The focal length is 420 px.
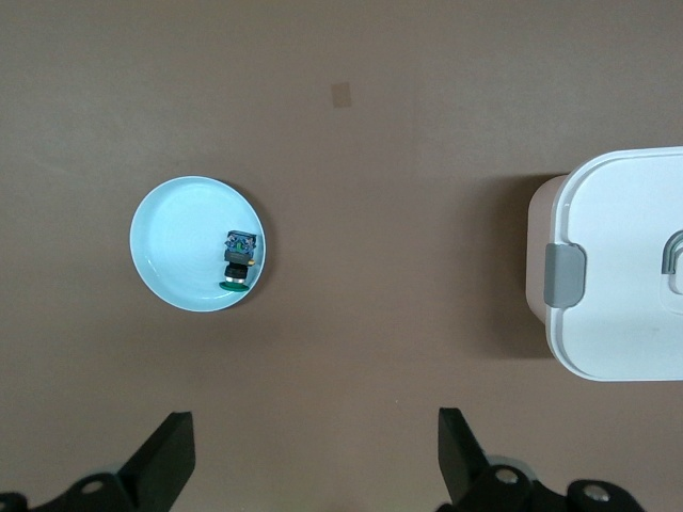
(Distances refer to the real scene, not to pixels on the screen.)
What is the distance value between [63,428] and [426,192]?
2.124 ft

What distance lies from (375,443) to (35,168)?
617mm

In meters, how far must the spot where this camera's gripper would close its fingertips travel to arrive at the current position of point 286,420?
0.49

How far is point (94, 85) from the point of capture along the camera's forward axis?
53.7 cm

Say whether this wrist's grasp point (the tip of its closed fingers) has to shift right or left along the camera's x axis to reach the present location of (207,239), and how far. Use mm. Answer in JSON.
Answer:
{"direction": "left", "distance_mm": 177}

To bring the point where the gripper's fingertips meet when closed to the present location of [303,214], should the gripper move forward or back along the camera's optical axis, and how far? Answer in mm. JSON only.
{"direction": "forward", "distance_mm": 395}

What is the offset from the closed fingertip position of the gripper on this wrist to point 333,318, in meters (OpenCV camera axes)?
(-0.006, 0.019, 0.419)

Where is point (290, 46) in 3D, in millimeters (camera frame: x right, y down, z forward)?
(-68, -271, 520)

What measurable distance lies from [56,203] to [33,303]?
0.503 feet

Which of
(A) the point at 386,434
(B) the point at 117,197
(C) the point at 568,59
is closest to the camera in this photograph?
(C) the point at 568,59

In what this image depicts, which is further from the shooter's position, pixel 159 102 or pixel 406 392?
pixel 406 392

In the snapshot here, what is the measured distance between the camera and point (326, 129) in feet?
1.76

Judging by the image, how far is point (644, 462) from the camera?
607 millimetres

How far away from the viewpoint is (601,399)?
1.940 feet

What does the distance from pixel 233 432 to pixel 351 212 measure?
37.5 cm

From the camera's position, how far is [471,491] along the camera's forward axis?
10.0 cm

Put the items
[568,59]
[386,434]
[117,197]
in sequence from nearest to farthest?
1. [568,59]
2. [117,197]
3. [386,434]

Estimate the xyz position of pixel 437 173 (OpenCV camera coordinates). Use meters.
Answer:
(0.121, -0.115, 0.543)

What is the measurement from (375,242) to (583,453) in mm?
443

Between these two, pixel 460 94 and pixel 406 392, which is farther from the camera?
pixel 406 392

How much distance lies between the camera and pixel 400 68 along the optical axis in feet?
1.71

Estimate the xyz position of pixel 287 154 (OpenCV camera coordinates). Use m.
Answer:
(-0.075, -0.140, 0.545)

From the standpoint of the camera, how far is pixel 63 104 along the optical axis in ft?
1.78

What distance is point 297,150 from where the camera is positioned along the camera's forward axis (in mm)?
544

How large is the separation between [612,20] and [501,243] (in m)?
0.30

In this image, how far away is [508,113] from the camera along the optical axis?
1.726 ft

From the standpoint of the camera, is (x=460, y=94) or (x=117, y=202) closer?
(x=460, y=94)
